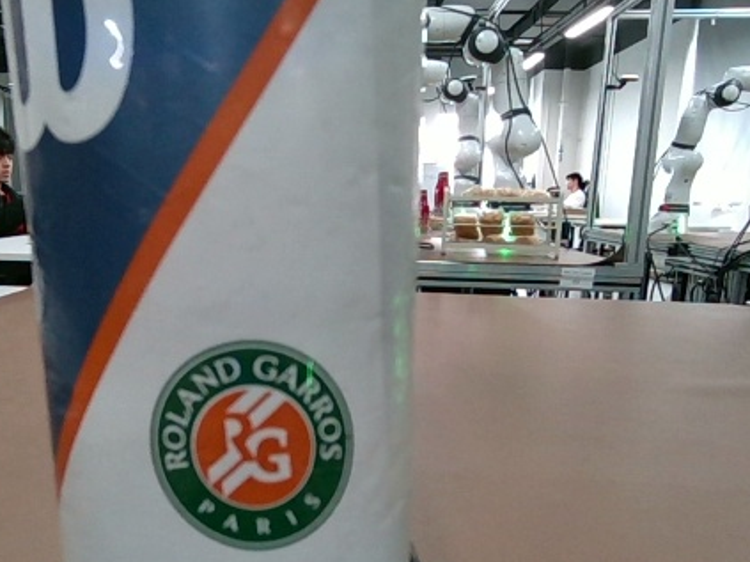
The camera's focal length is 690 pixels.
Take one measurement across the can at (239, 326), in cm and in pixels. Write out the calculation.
Actual span ≈ 5.8 cm
Edge pixels: (41, 326), (410, 326)
Span in the image = 410 - 41 = 369 px
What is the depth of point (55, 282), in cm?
10.4
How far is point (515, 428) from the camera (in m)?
0.483
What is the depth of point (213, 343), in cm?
9.8
